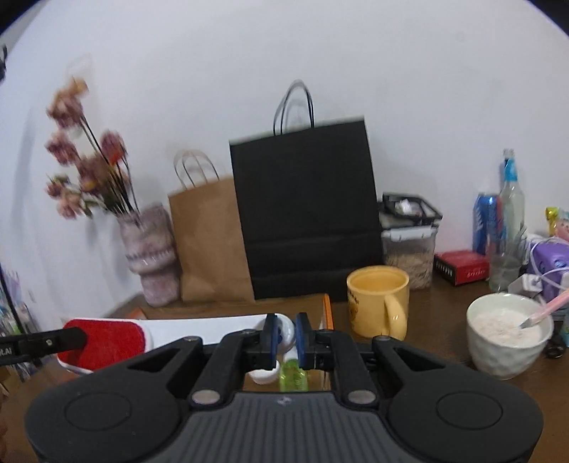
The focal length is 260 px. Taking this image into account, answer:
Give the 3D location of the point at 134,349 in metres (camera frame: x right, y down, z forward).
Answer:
(-0.099, 0.060, 0.145)

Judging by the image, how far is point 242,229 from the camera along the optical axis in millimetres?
503

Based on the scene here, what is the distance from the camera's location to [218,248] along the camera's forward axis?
56.3cm

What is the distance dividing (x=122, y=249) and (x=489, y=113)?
108.2 cm

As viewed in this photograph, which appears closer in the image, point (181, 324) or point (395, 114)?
point (181, 324)

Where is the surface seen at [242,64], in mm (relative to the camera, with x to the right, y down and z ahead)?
(-102, -446, 490)

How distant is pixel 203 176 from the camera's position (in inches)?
23.43

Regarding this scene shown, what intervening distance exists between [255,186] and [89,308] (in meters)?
0.942

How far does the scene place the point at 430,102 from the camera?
0.435 m

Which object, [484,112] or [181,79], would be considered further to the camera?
[181,79]

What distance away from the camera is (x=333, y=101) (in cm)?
48.5

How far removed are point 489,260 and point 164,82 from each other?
0.873 meters

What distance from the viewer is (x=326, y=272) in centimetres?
48.4

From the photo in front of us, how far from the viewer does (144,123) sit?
1.909 feet

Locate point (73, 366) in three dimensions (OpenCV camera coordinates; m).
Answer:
(-0.177, 0.091, 0.153)

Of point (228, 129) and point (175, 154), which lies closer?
point (228, 129)

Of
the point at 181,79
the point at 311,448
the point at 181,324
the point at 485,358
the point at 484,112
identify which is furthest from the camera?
the point at 181,79

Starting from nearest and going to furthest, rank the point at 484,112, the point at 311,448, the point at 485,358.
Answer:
the point at 311,448
the point at 485,358
the point at 484,112

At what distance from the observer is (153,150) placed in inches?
23.69

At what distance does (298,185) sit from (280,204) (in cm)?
4.8

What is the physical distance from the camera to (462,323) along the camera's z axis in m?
0.334

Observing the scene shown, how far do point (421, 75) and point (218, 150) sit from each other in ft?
1.626

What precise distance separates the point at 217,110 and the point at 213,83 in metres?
0.074
